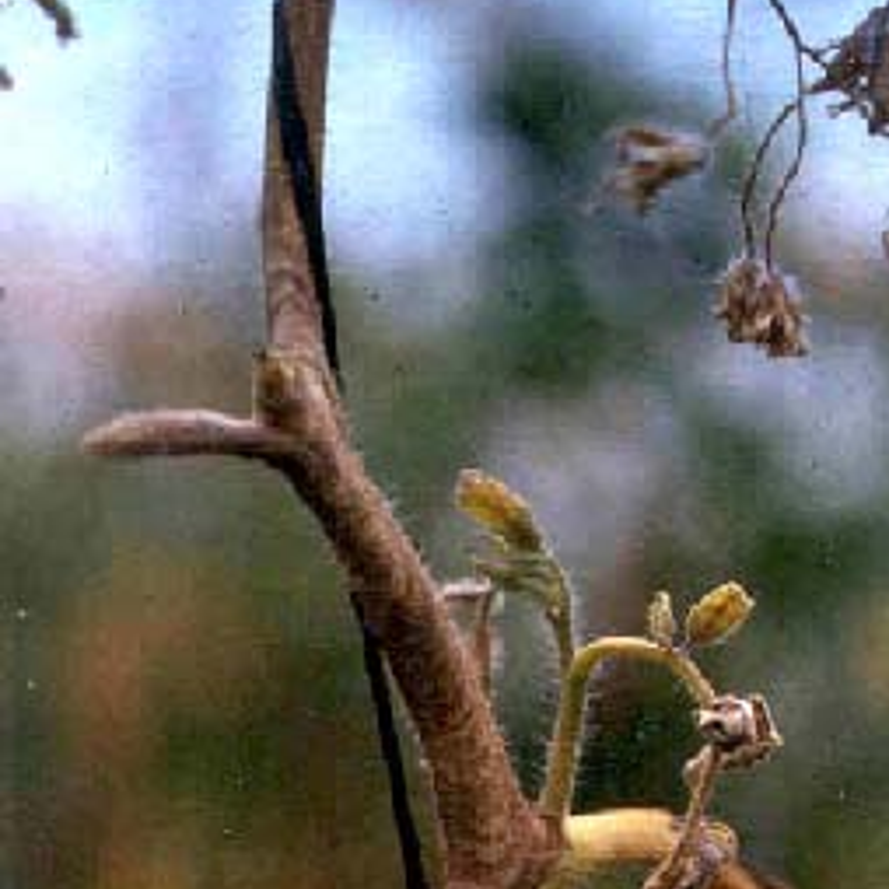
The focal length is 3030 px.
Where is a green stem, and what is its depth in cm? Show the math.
Pixel: (579, 698)
Opposite edges: (544, 810), (659, 645)
Size in the image = sqrt((659 - 544)^2 + (810 - 645)^2) = 201 px
True size ≈ 2.3 cm
Distance = focal length * true size / size in the image = 3030 * 2.3 / 201 = 34.7 cm
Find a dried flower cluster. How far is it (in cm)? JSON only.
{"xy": [820, 64], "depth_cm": 37.0}
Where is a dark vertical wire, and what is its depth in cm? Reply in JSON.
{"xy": [379, 701], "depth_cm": 35.2}
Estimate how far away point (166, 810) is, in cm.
37.4
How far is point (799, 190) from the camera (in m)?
0.38
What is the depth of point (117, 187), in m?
0.37
